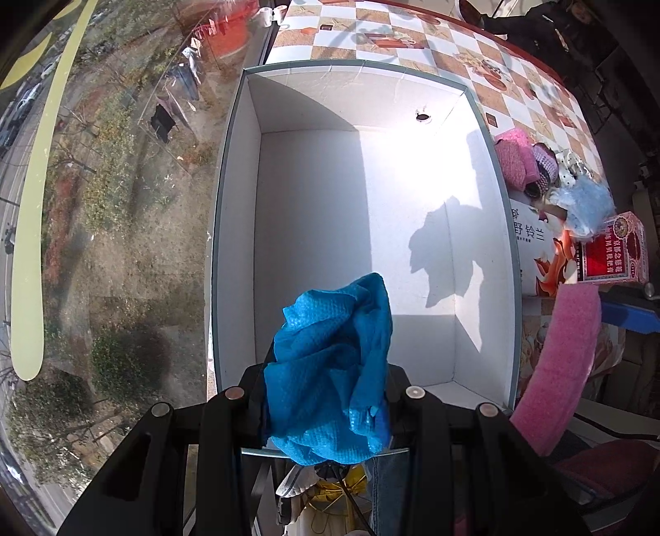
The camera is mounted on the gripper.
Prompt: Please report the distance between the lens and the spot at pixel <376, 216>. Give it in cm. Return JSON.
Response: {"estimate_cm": 23.6}

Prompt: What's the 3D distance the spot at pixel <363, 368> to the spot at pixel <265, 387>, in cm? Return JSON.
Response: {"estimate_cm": 3.4}

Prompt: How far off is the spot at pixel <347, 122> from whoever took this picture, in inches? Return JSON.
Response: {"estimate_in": 9.1}

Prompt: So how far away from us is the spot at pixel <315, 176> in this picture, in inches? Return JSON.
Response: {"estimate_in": 9.3}

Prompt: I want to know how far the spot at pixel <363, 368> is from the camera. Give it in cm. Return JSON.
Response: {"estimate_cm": 8.3}

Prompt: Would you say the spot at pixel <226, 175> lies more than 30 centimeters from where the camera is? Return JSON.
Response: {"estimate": false}

